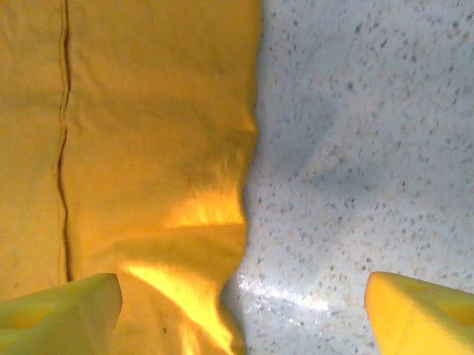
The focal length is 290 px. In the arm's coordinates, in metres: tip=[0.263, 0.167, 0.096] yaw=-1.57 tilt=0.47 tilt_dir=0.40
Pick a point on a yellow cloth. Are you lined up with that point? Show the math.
Yellow cloth: at (161, 131)
Spot straight below the gripper: (268, 232)
Offset right in the picture ≈ -0.066 m
Offset up in the picture ≈ 0.064 m
Picture right, in the arm's axes = (cos(yaw), sin(yaw)) = (cos(-1.57), sin(-1.57)) = (0.001, -1.000)
Picture up, in the arm's axes = (-sin(yaw), cos(yaw)) = (1.000, 0.001)
Move = offset right × picture right + offset up × picture up = -0.066 × (0.001, -1.000) + 0.064 × (1.000, 0.001) = (0.064, 0.066) m
Target = tip + move = (0.263, 0.167) + (0.064, 0.066) = (0.327, 0.233) m
Distance to move = √(0.064² + 0.066²) = 0.092 m
Lined up (within 0.02 m)? 0.092 ≥ 0.02, so no
